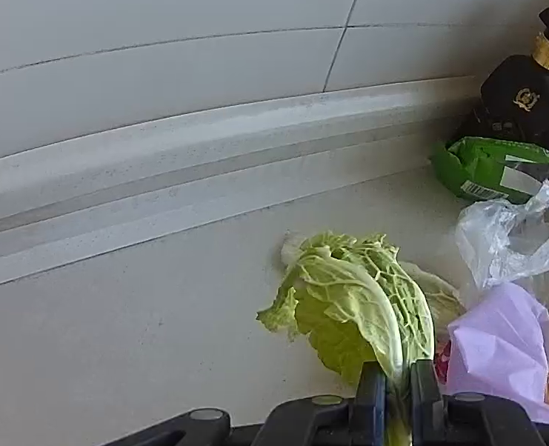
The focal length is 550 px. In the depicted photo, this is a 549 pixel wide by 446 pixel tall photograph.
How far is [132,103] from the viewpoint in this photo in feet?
0.904

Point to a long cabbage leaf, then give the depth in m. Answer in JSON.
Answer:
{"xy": [348, 305], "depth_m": 0.150}

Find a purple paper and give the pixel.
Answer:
(496,344)

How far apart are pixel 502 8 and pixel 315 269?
29.0 centimetres

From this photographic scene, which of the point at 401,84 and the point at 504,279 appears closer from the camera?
the point at 504,279

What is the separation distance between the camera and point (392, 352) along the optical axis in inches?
5.29

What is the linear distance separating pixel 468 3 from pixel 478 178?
0.121 metres

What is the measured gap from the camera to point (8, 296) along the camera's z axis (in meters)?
0.274

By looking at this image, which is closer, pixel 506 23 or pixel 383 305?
pixel 383 305

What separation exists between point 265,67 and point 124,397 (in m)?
0.190

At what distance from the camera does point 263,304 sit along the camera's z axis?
0.999ft

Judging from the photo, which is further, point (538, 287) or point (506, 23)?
point (506, 23)

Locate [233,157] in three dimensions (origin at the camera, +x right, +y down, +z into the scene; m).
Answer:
(-0.025, -0.039, 0.329)

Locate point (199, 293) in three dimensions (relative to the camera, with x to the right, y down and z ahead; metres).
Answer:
(-0.042, 0.038, 0.301)

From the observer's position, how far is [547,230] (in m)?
0.301

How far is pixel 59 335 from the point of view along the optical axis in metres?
0.267

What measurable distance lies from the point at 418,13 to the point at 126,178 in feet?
0.663

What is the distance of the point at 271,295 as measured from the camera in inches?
12.18

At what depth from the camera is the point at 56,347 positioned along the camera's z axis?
0.262 m
